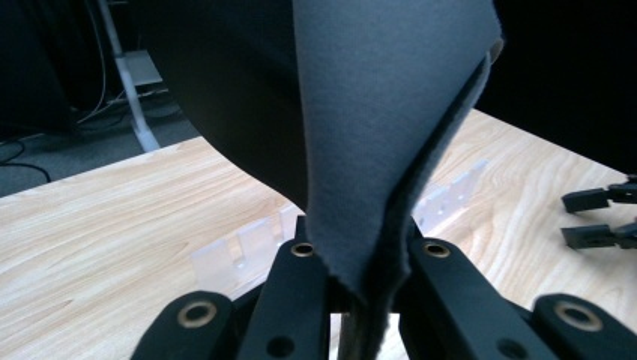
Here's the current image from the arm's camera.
> Please tell me the depth of the point at <298, 323> as seen from the camera. Use centimetres.
about 5.6 cm
